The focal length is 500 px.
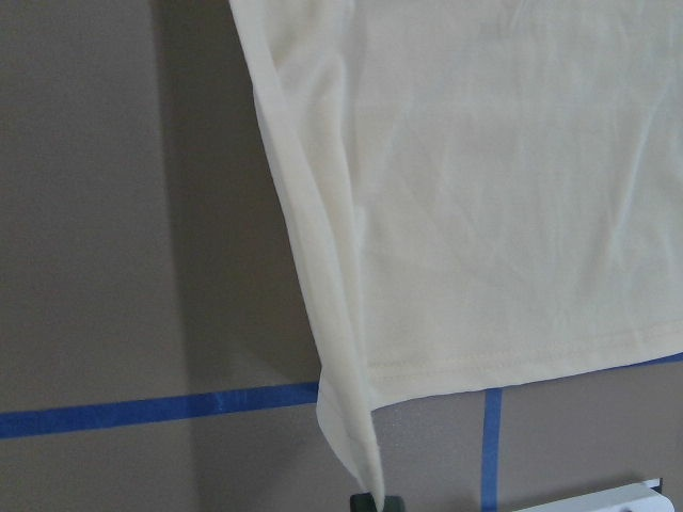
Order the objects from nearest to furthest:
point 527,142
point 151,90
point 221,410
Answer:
point 151,90 < point 221,410 < point 527,142

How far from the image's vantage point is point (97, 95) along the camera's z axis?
185 mm

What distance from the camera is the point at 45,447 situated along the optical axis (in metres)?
0.19

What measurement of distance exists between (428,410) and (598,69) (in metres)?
0.20

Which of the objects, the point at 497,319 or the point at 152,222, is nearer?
the point at 152,222

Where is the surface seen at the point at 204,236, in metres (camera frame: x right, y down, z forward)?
(-0.056, -0.009, 0.202)

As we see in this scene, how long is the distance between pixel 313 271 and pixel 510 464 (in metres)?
0.17

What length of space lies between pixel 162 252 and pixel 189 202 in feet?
0.07

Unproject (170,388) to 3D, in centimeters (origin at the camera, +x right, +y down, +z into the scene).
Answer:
(-7.0, 5.3, 20.4)

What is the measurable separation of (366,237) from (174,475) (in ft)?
0.43

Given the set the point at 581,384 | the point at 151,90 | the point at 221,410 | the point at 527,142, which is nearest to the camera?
the point at 151,90

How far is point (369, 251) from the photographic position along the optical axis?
0.23 metres

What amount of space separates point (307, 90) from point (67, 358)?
0.473 feet

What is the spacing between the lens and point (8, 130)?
0.579 ft

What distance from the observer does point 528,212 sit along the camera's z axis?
252mm

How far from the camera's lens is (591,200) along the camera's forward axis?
0.869 feet

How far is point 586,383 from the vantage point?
276mm

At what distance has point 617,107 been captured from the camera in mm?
265

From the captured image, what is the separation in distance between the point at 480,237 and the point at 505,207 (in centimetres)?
2.0

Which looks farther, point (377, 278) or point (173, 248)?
point (377, 278)

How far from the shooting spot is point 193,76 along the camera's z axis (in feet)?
0.64

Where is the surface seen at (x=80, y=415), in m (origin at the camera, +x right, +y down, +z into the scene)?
(-0.102, 0.061, 0.194)

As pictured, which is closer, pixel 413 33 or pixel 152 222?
pixel 152 222
